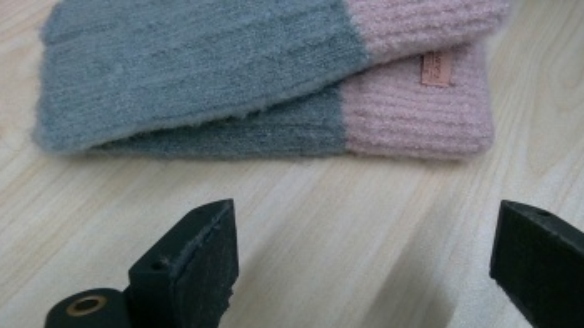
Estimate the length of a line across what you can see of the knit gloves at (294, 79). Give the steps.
True size ≈ 15.4 cm
Edge pixels: (42, 79), (486, 79)
Size in the image = 486 - 42 = 444 px
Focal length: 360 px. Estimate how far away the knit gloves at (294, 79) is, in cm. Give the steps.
Distance = focal length · true size / size in the image = 360 · 15.4 / 444 = 12.5 cm
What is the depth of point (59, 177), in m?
0.119
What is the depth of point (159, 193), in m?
0.121
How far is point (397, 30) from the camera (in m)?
0.115
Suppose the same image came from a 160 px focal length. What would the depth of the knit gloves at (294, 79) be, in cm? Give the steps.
Distance = focal length · true size / size in the image = 160 · 15.4 / 444 = 5.5 cm
